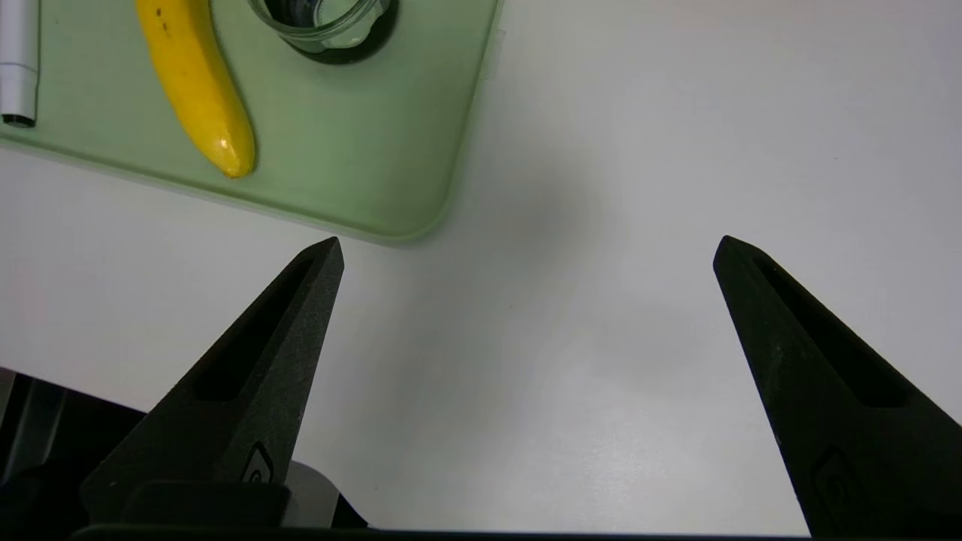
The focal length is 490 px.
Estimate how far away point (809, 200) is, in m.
0.271
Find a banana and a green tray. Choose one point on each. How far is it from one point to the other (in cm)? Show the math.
Banana: pixel (219, 126), depth ≈ 27.4 cm
Green tray: pixel (362, 125), depth ≈ 29.7 cm
Offset in the image plane ≈ 7.6 cm
Depth offset = 29.7 - 27.4 = 2.3 cm
Straight-line distance = sqrt(offset in the image plane^2 + depth offset^2) = sqrt(7.6^2 + 2.3^2) = 7.9 cm
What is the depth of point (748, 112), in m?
0.276
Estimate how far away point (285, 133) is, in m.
0.302
